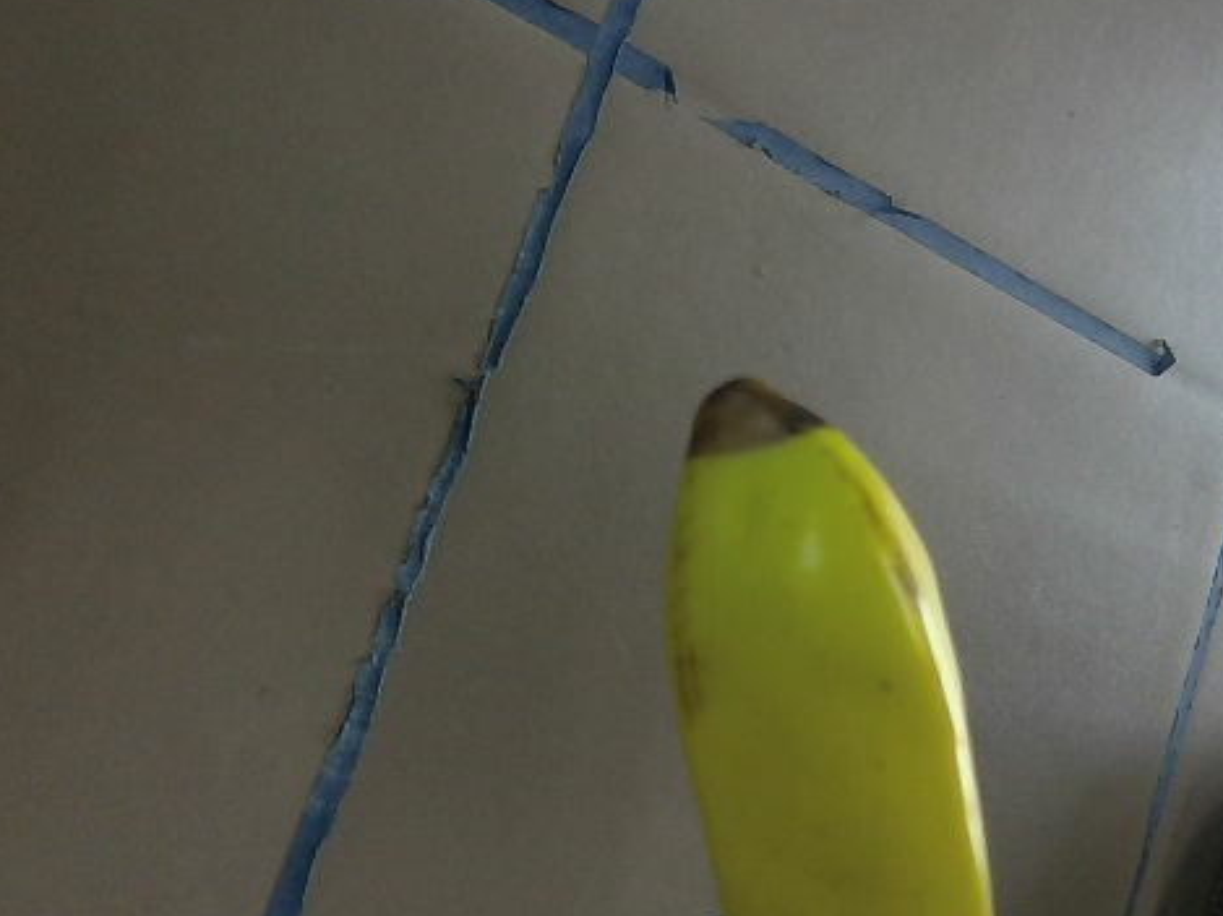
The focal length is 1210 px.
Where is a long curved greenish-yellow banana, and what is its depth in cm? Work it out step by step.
Position in the image: (814, 661)
Edges: (679, 700), (952, 658)
Size in the image = sqrt((952 - 679)^2 + (700 - 658)^2) = 276 px
True size ≈ 3.2 cm
Depth = focal length * true size / size in the image = 1210 * 3.2 / 276 = 14.0 cm
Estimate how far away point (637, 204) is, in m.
0.379
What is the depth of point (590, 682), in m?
0.383
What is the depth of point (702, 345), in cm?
39.8
